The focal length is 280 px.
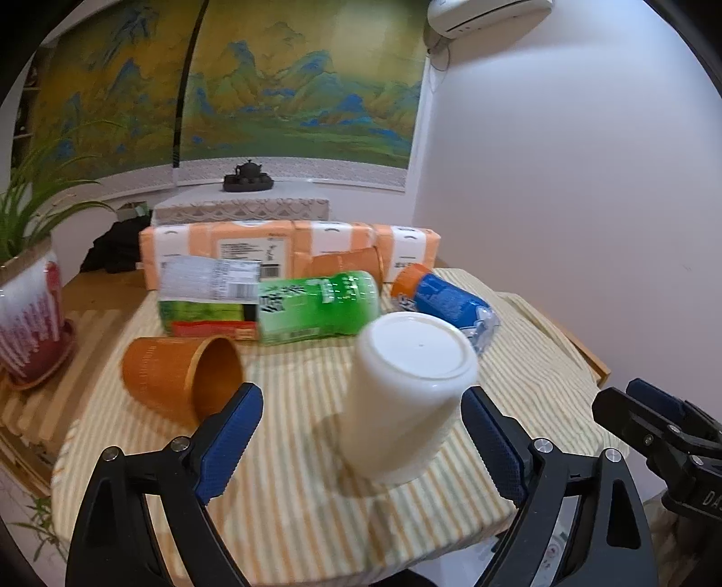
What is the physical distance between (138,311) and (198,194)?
1033 millimetres

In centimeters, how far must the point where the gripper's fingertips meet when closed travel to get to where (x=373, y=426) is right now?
3.0

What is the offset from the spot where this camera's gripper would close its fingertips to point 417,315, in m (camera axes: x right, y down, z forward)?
(0.034, -0.030, 0.037)

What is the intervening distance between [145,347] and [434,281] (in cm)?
29.5

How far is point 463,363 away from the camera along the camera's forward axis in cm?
13.8

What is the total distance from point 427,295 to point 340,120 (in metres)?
1.622

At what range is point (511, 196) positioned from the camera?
1.023m

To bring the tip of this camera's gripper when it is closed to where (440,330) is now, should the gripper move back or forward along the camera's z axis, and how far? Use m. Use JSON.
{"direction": "forward", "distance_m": 0.031}

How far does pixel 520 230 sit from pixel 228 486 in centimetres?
122.8

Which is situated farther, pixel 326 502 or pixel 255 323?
pixel 255 323

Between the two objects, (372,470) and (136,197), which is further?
(136,197)

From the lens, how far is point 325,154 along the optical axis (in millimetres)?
1536

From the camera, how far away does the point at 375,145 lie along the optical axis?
157.7cm

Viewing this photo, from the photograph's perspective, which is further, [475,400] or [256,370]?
[256,370]

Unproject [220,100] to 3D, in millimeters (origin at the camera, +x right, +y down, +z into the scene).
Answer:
(-848, -1236, 1150)

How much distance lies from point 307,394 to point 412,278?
183mm

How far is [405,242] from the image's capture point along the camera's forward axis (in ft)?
1.343

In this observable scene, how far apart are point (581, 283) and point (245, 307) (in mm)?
1000

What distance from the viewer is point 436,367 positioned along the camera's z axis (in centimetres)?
13.2

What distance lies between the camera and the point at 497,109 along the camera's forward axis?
973 mm

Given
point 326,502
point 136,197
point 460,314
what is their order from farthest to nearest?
point 136,197
point 460,314
point 326,502

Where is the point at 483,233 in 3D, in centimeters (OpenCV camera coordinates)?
(59.5, -36.2, 123.2)

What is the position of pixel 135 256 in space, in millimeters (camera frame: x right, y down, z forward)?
(-1085, -244, 980)

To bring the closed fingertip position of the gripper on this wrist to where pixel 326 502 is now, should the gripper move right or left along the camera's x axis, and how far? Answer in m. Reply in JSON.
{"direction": "left", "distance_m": 0.023}

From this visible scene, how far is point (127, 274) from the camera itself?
0.959 m

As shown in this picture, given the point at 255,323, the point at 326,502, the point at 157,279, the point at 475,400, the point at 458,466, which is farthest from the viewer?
the point at 157,279

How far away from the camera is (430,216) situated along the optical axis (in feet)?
5.533
